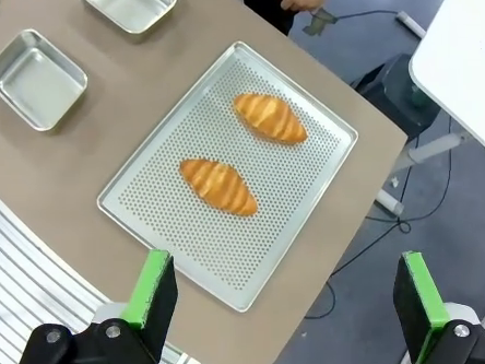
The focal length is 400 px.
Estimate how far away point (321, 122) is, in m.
0.767
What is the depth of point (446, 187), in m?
1.908
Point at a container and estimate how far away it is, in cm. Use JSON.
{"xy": [37, 80], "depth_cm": 61.4}
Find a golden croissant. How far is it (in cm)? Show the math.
Pixel: (216, 182)
Endpoints: (194, 160), (249, 215)
Size in the image = √((249 − 194)² + (215 − 160)²) = 78 px
Physical size ≈ 12.8 cm
Depth = focal length × physical size ÷ size in the image = 400 × 12.8 ÷ 78 = 65.6 cm
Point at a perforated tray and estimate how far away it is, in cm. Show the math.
Pixel: (228, 253)
Endpoints: (163, 119), (301, 226)
Size in the image = √((301 − 163)² + (226 − 119)²) = 175 px
Physical size ≈ 30.9 cm
Depth = focal length × physical size ÷ size in the image = 400 × 30.9 ÷ 175 = 70.6 cm
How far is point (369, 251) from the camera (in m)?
1.697
